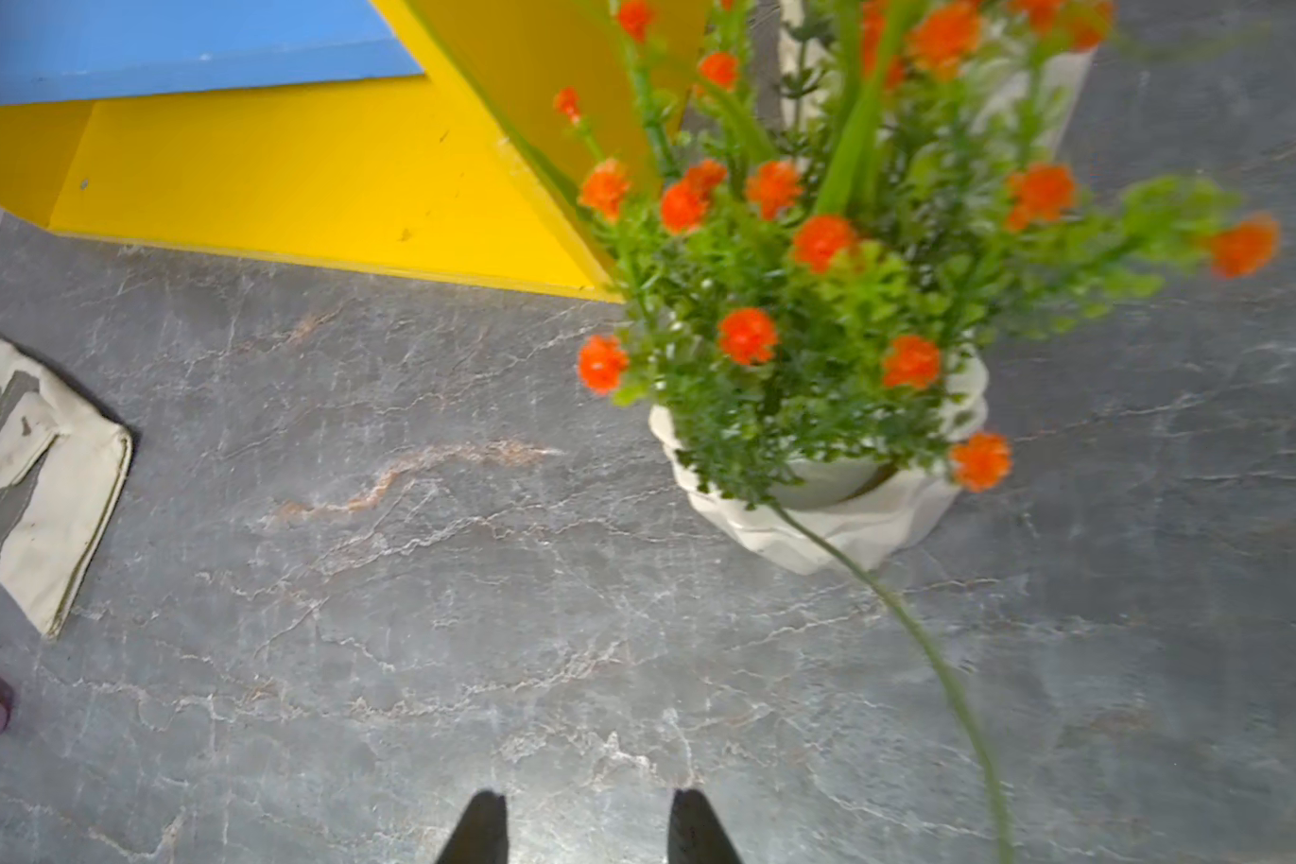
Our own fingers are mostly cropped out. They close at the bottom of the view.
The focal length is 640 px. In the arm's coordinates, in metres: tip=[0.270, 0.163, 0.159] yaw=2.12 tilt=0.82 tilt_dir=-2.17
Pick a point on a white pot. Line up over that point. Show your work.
White pot: pixel (881, 519)
Where the gripper would land: (750, 732)
Gap right in the picture ≈ 0.047 m
Gap up in the picture ≈ 0.053 m
Picture right, in the arm's axes = (cos(yaw), sin(yaw)) = (cos(2.12), sin(2.12)) = (-0.522, 0.853)
Picture up, in the arm's axes = (-sin(yaw), cos(yaw)) = (-0.853, -0.522)
Move = gap right × picture right + gap up × picture up = 0.047 × (-0.522, 0.853) + 0.053 × (-0.853, -0.522) = (-0.070, 0.012) m
Goal = tip + move = (0.270, 0.163) + (-0.070, 0.012) = (0.200, 0.175) m
Distance to move = √((-0.070)² + 0.012²) = 0.071 m
Lined up before moving (within 0.02 m)? 0.071 ≥ 0.02, so no
